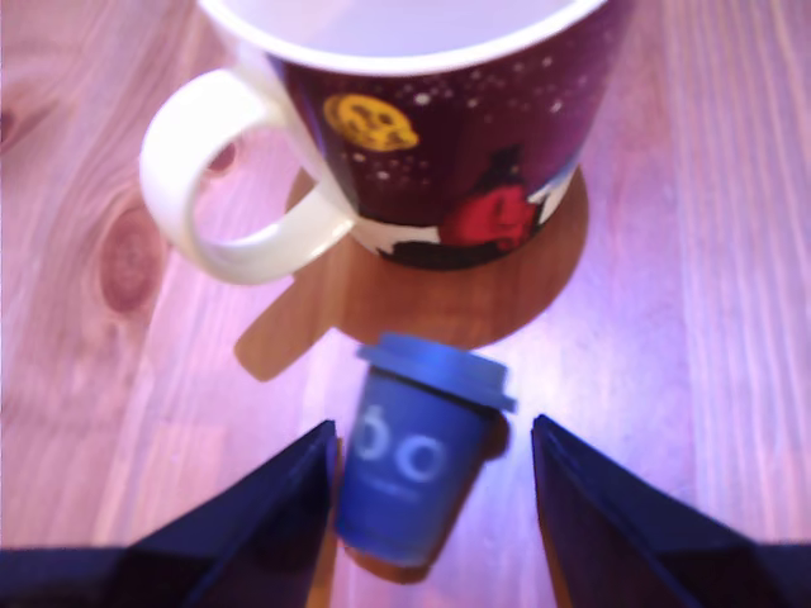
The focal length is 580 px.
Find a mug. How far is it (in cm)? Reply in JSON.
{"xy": [435, 117], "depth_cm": 9.0}
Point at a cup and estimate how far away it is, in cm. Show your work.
Location: (432, 402)
Edge pixels: (387, 561), (446, 346)
Apparent span = √((446 − 387)² + (561 − 346)²) = 223 px
Actual span ≈ 4.4 cm
Distance = focal length × actual span ÷ apparent span = 580 × 4.4 ÷ 223 = 11.4 cm
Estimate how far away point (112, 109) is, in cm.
19.2
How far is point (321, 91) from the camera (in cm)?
8.8
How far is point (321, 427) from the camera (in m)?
0.13
